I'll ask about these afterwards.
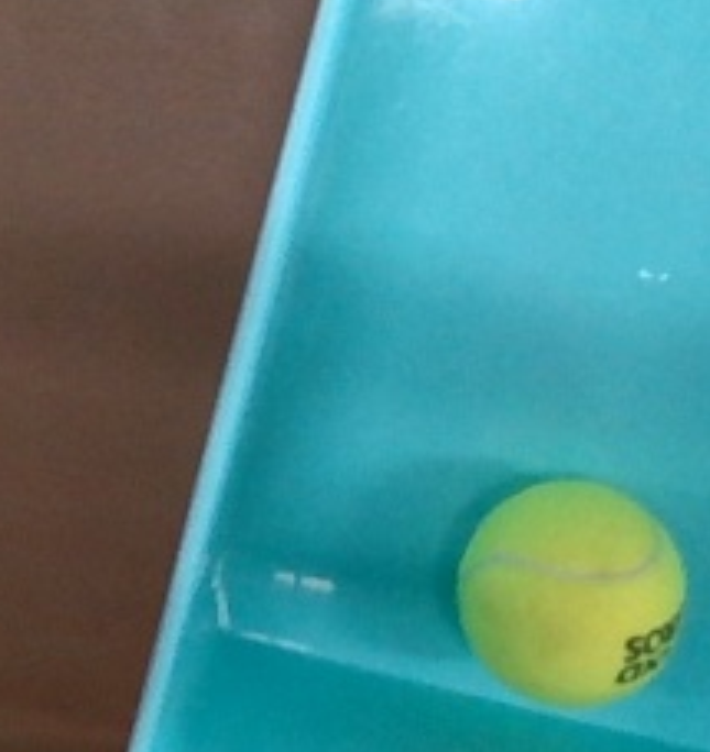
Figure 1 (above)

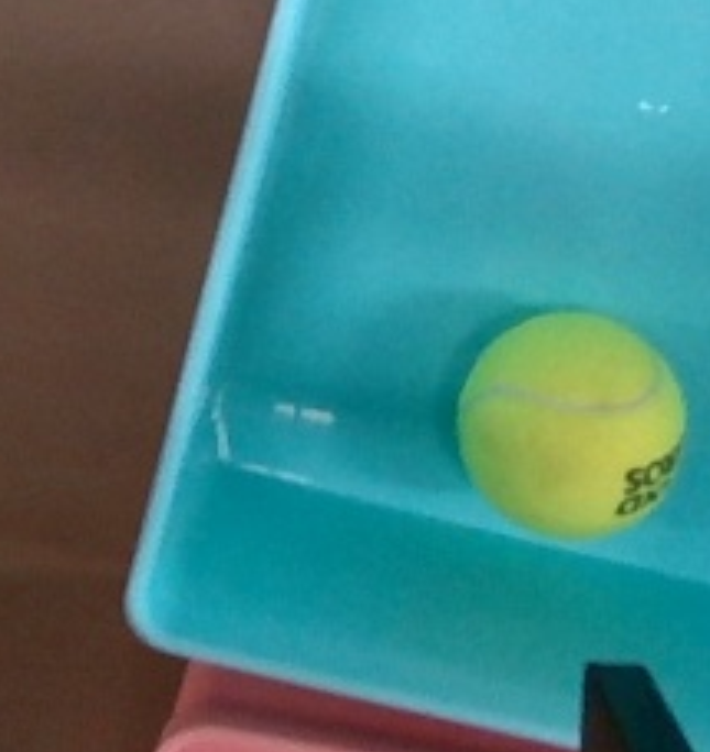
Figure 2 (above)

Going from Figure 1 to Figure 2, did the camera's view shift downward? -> yes
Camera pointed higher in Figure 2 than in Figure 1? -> no
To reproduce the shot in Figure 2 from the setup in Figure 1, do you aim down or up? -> down
